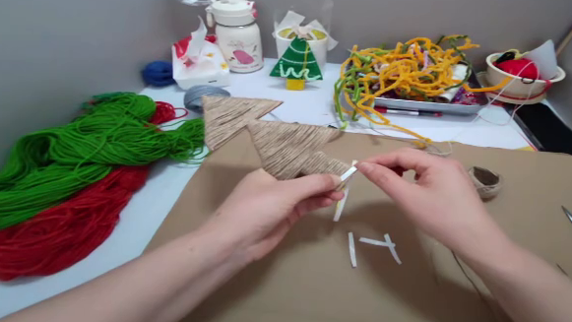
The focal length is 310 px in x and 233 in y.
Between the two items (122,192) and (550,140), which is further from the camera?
(550,140)

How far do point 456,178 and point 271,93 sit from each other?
0.423 m

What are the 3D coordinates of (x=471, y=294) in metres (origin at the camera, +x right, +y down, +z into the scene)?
(0.185, 0.171, 0.328)

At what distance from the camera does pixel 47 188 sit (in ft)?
1.229

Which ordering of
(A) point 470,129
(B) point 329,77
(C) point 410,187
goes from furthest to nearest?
(B) point 329,77, (A) point 470,129, (C) point 410,187

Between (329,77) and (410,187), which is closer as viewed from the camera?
(410,187)

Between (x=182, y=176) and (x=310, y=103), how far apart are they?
0.857 feet

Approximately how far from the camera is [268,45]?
1.902ft

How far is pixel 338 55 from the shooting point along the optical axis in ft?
1.892

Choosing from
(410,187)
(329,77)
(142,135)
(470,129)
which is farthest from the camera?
(329,77)

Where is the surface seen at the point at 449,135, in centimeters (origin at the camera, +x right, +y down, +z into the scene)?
(26.6, -5.1, 46.9)

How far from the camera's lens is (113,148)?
399 millimetres

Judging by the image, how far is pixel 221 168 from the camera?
43.7 centimetres

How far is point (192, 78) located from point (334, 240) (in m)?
0.427

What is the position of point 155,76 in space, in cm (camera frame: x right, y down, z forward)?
(-24.0, -21.0, 57.8)

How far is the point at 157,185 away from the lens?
0.450 meters

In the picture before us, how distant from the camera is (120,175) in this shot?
41.8cm

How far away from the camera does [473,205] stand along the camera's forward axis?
0.226m

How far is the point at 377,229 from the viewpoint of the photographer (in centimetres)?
37.3

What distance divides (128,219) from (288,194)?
0.787ft

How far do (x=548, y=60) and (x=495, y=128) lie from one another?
0.208 metres

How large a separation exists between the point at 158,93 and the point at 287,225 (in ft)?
1.473

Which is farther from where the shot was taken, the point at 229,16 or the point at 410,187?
the point at 229,16
